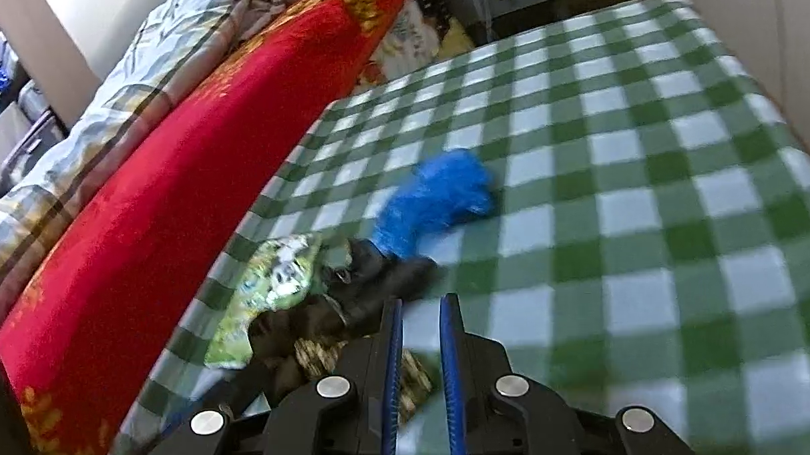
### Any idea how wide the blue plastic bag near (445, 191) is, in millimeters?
41

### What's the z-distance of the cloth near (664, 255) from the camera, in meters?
0.174

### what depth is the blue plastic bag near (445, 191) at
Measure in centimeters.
25.9

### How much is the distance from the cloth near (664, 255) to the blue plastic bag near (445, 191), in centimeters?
13.8

